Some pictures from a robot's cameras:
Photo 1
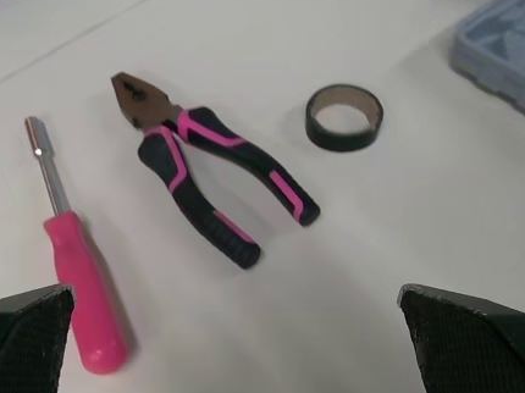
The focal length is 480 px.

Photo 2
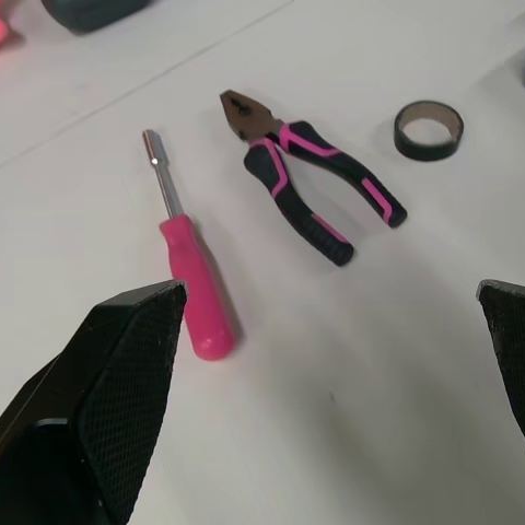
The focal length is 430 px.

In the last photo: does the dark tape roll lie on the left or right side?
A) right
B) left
A
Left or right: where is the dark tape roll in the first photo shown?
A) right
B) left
A
